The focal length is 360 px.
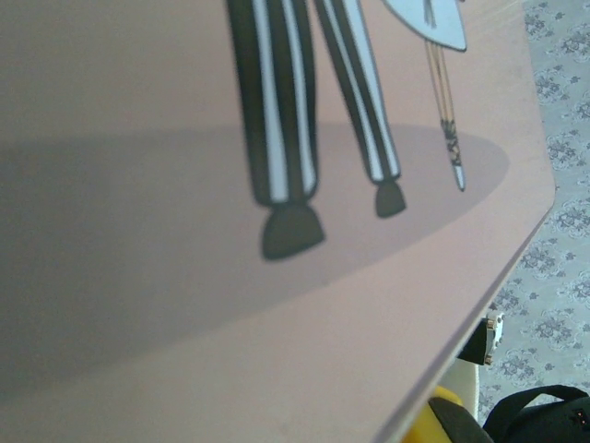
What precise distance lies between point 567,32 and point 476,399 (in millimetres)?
685

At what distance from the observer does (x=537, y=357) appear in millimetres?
593

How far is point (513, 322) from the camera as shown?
0.61 metres

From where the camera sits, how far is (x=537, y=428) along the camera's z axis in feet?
0.70

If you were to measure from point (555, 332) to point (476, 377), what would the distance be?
0.52m

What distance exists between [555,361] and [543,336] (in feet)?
0.14

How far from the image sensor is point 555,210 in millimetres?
600

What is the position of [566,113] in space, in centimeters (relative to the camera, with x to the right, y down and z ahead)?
(44.9, -18.2, 60.2)

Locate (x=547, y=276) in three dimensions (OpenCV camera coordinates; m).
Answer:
(0.414, 0.091, 0.598)

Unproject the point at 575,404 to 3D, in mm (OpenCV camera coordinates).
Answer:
(166, 109, 215)

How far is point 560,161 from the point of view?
0.60m

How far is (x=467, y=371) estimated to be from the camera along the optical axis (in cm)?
19.0

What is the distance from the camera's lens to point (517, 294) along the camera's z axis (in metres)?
0.61

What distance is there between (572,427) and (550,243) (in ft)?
1.57

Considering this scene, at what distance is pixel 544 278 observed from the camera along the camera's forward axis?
59.9 cm

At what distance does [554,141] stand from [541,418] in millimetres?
545

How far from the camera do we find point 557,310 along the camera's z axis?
59.0cm
